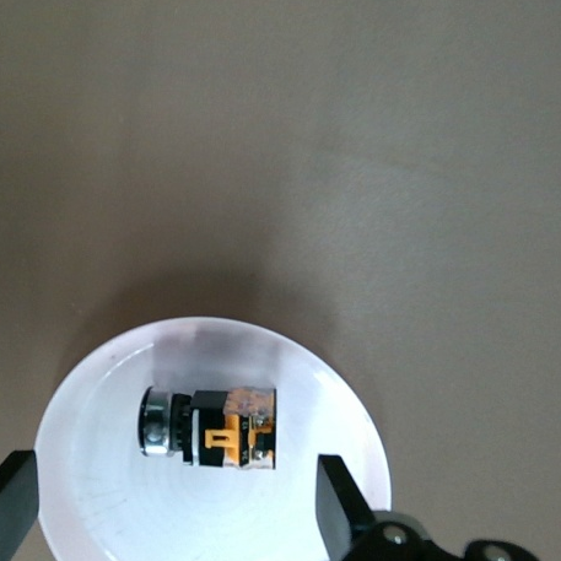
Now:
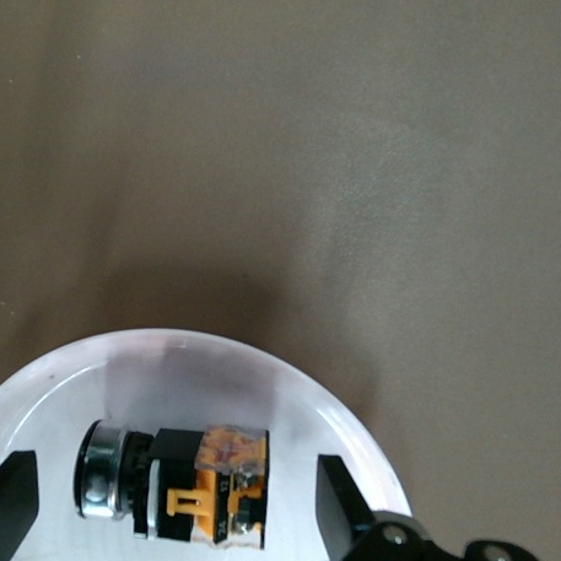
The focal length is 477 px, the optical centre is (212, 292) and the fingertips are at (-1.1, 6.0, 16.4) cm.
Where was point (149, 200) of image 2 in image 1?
[178, 223]
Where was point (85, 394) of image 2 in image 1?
[139, 368]
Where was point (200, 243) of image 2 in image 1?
[218, 253]
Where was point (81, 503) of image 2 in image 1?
[144, 444]
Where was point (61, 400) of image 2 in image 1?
[121, 374]
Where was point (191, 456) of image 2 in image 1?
[220, 406]
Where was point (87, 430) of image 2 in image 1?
[144, 393]
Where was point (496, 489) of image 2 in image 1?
[446, 424]
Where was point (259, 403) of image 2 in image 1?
[268, 368]
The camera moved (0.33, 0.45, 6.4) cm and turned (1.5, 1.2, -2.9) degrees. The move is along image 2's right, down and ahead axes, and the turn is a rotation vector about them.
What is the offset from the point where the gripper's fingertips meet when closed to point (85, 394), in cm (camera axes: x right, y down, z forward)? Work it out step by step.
Same point in image 1: (139, 368)
Lens distortion: small
Corrected for the turn = (139, 368) rotated by (-1.5, -1.2, 2.9) degrees = (124, 377)
Parallax in x = 124 - 85 = 39 px
Pixels from centre = 124 - 212 = -88 px
Depth = (focal length * move right - pixels from centre * move ahead) / parallax = (477 * 0.33 - (-88) * 6.4) / 39 = (157.41 - (-563.2)) / 39 = 720.61 / 39 = 18.5 cm
Right of the camera = (x - centre x) * depth / focal length = (85 - 212) * 18.5 / 477 = -4.9 cm
Down from the camera = (y - centre y) * depth / focal length = (394 - 292) * 18.5 / 477 = 4.0 cm
From the fingertips = (right, down, depth) - fingertips = (-4.9, 4.0, 18.5) - (-1.1, 6.0, 16.4) = (-3.8, -2.0, 2.1) cm
Between the fingers? no
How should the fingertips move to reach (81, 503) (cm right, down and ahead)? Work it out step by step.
Same point in image 1: (144, 444)
Lens distortion: small
Corrected for the turn = (144, 444) rotated by (-1.5, -1.2, 2.9) degrees = (125, 454)
Parallax in y = 454 - 503 = -49 px
Pixels from centre = 454 - 292 = 162 px
Depth = (focal length * move down - pixels from centre * move ahead) / parallax = (477 * 0.45 - 162 * 6.4) / (-49) = (214.65 - 1036.8) / (-49) = -822.15 / (-49) = 16.8 cm
Right of the camera = (x - centre x) * depth / focal length = (81 - 212) * 16.8 / 477 = -4.6 cm
Down from the camera = (y - centre y) * depth / focal length = (503 - 292) * 16.8 / 477 = 7.4 cm
From the fingertips = (right, down, depth) - fingertips = (-4.6, 7.4, 16.8) - (-1.1, 6.0, 16.4) = (-3.5, 1.4, 0.4) cm
Between the fingers? maybe
